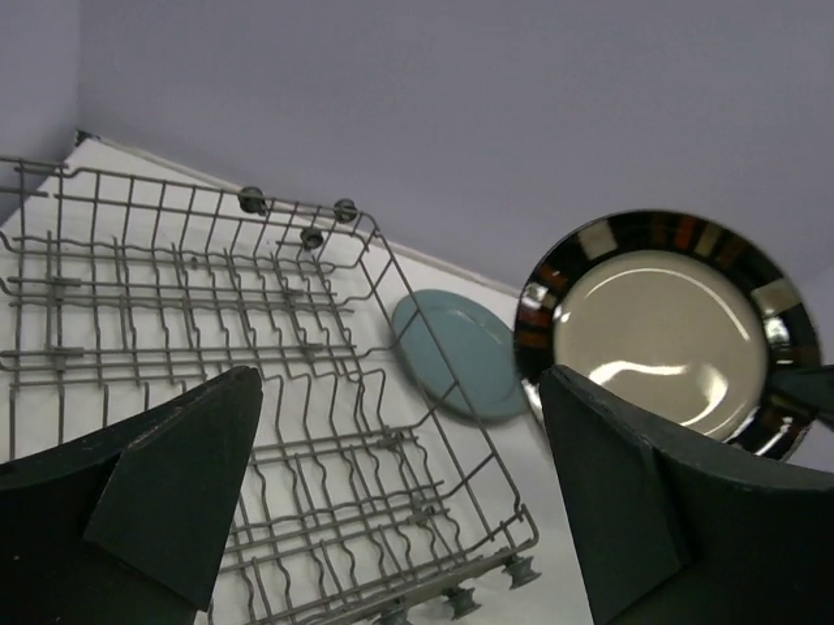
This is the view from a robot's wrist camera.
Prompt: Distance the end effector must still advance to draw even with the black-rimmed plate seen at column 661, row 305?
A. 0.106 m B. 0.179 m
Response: B. 0.179 m

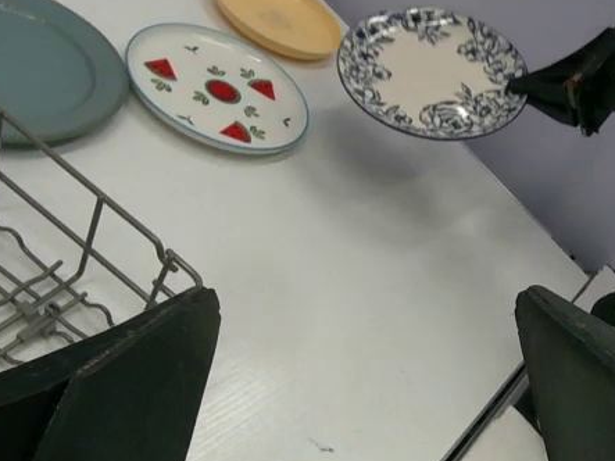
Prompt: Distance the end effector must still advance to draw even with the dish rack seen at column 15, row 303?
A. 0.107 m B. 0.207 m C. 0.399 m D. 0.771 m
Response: A. 0.107 m

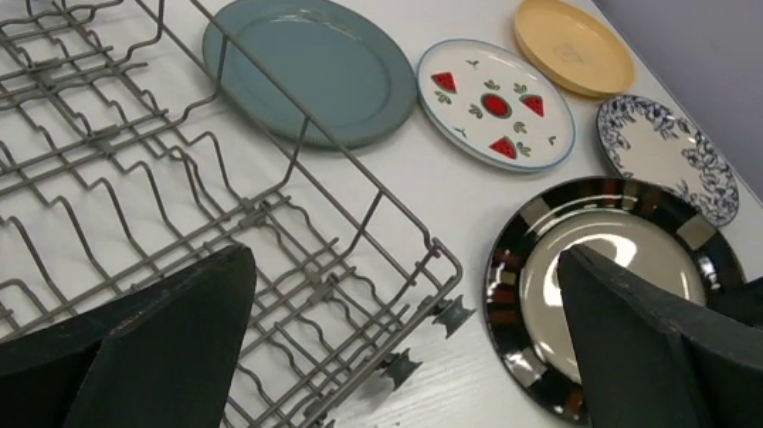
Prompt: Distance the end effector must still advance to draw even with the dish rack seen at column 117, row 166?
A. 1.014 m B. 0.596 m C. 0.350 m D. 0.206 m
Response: D. 0.206 m

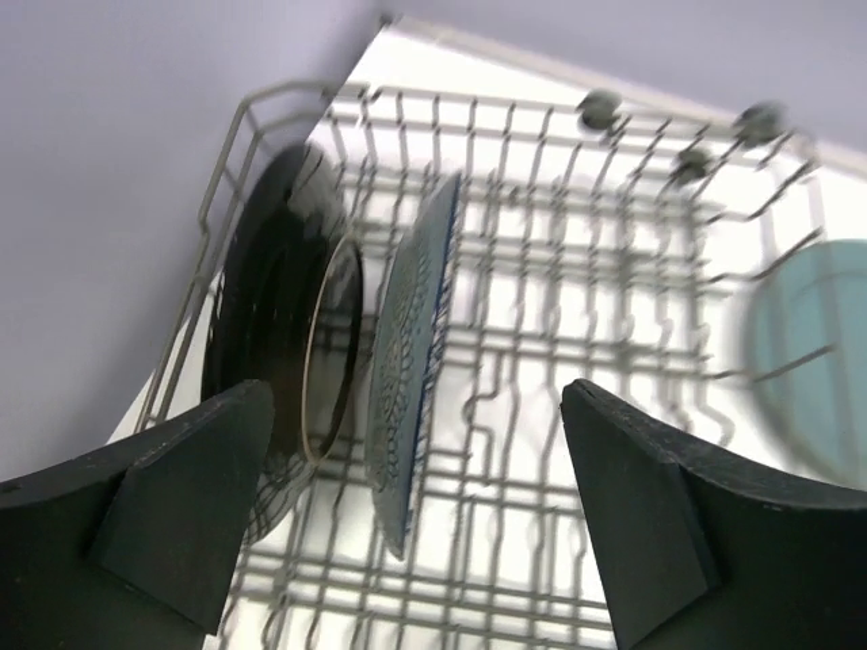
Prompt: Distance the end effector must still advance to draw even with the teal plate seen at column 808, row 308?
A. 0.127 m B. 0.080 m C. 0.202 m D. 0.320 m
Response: C. 0.202 m

